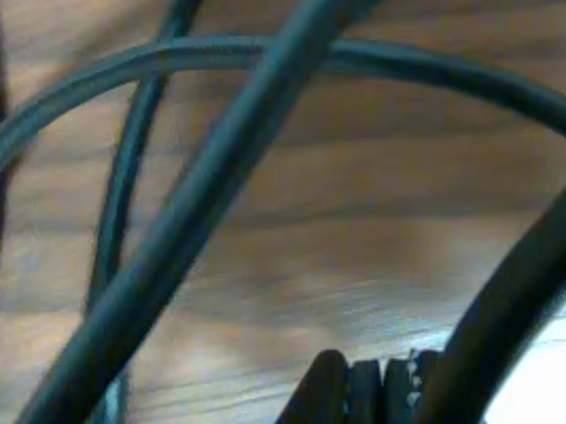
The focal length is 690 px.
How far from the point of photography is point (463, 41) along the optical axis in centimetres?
11.5

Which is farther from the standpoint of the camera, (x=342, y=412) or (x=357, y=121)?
(x=357, y=121)

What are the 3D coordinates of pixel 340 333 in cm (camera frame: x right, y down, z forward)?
(1.1, 2.2, 12.8)

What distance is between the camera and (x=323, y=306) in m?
0.128

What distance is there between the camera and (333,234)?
12.6cm

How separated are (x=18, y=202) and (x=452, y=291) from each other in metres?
0.083

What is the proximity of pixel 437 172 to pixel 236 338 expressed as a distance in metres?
0.048

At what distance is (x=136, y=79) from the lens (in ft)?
0.417

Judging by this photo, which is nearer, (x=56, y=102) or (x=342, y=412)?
(x=342, y=412)

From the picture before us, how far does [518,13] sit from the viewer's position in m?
0.112

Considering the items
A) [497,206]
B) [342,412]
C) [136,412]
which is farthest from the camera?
[136,412]

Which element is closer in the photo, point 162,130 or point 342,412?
point 342,412

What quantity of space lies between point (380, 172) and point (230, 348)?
0.044 meters

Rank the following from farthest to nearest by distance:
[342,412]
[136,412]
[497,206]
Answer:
[136,412] → [497,206] → [342,412]

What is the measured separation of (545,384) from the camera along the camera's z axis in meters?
0.121

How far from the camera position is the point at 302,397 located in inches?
3.16

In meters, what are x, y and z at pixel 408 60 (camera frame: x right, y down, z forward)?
(0.022, -0.026, 0.116)

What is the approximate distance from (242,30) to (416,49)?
0.031m

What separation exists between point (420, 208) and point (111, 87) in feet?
0.197

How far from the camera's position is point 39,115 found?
13.2 cm

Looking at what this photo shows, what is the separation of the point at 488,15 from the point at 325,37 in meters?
0.029

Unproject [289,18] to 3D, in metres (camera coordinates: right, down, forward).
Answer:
(0.001, -0.034, 0.120)

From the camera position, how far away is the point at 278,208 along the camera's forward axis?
127 mm
